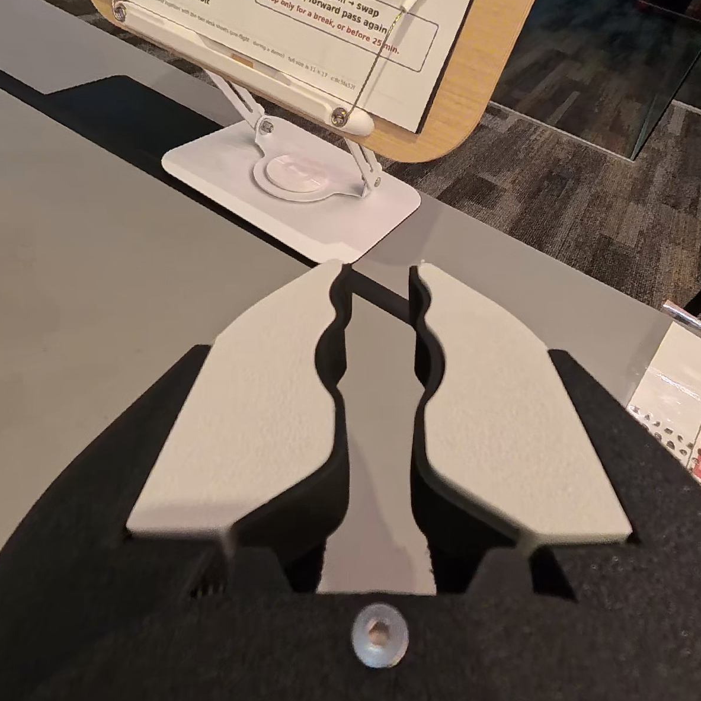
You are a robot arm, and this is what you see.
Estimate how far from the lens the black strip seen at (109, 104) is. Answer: 0.513 m
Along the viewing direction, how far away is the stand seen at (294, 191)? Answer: 0.450 m
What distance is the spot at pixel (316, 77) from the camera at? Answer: 0.299 m
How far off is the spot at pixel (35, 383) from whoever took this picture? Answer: 0.307 m
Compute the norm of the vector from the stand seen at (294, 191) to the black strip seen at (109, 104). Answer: 0.244 m
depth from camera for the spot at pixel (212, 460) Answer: 0.074 m
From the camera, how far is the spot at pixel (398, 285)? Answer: 0.406 m
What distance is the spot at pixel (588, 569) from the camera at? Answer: 0.060 m
